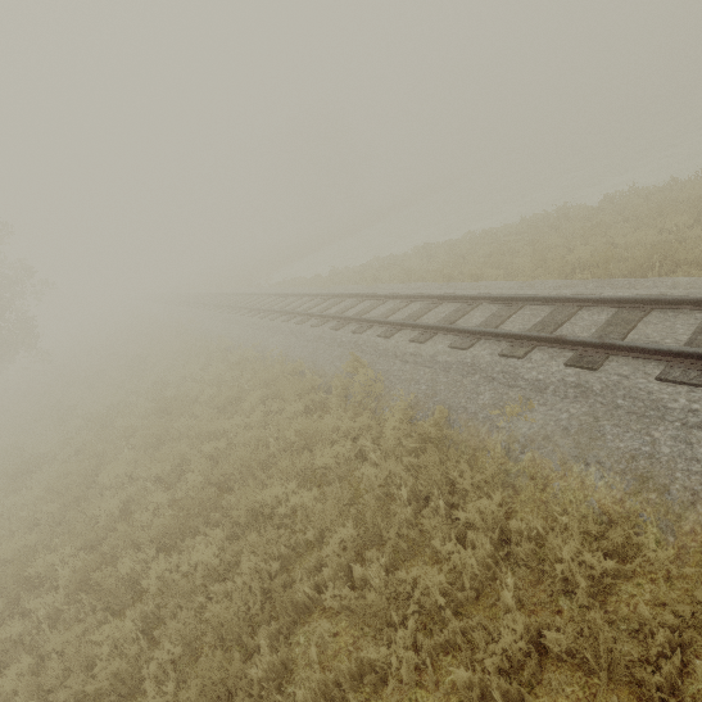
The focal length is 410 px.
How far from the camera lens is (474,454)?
19.2 ft

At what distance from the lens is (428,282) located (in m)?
13.7

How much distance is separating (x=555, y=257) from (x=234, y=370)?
1013cm

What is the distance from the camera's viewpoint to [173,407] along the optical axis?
37.0 feet

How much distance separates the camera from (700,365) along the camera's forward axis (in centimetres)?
492

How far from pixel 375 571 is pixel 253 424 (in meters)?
5.20

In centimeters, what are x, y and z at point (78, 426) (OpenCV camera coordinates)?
(-883, 241, 1405)

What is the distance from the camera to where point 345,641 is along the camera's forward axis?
451 centimetres

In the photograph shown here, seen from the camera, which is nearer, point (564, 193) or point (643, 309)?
point (643, 309)

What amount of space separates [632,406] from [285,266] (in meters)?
34.5

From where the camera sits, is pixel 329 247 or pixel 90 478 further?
pixel 329 247

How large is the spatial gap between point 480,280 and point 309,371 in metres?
5.85

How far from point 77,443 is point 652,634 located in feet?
43.2

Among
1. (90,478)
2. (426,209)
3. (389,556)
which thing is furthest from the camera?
(426,209)

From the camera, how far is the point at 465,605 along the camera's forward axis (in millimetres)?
4286

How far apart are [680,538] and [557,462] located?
4.39ft

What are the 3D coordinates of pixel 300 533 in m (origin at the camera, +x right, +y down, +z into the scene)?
(-0.66, 2.45, 5.77)

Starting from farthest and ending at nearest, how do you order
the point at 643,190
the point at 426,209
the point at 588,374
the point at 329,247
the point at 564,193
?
1. the point at 426,209
2. the point at 329,247
3. the point at 564,193
4. the point at 643,190
5. the point at 588,374

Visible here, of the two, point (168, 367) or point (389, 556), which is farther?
point (168, 367)

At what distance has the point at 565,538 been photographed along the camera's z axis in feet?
13.4

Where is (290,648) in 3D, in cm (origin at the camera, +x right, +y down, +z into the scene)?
(-64, 321, 469)
